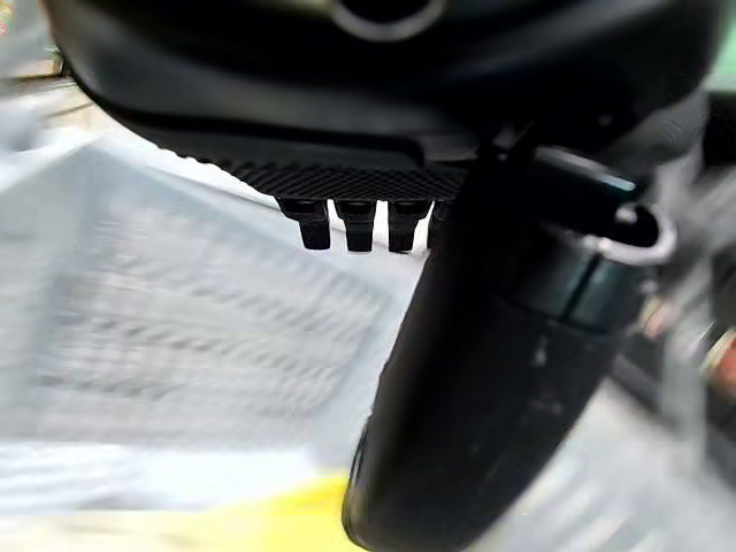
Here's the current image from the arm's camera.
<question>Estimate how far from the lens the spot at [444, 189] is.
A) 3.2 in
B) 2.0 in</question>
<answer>A</answer>
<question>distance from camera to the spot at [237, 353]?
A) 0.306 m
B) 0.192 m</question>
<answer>A</answer>
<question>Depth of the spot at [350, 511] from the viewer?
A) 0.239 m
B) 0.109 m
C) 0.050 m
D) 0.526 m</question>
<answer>B</answer>
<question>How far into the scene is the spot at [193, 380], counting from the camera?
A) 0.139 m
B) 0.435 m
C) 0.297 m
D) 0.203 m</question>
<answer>C</answer>
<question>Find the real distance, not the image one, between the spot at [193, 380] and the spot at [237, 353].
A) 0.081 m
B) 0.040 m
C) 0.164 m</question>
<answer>B</answer>
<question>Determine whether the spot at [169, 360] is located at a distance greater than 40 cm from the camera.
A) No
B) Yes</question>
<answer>A</answer>
